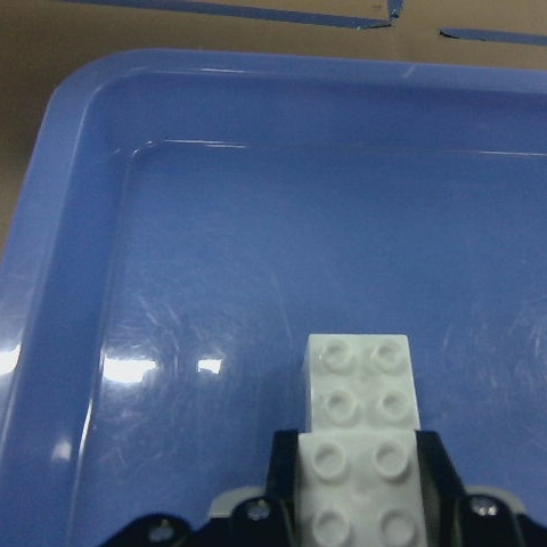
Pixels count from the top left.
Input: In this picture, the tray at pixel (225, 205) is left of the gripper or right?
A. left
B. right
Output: A. left
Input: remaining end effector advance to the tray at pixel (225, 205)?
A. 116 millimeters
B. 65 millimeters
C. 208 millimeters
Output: B. 65 millimeters
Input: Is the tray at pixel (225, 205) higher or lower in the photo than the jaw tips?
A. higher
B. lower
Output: A. higher
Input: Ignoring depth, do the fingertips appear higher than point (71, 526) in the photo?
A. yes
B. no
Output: A. yes
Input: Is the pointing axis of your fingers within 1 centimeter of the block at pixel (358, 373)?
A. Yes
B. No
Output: B. No
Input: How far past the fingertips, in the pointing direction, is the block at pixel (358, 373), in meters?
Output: 0.007 meters
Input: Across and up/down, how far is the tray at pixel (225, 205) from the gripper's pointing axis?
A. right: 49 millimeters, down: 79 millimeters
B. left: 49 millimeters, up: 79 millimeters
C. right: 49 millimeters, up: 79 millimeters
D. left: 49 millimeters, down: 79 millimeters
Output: B. left: 49 millimeters, up: 79 millimeters
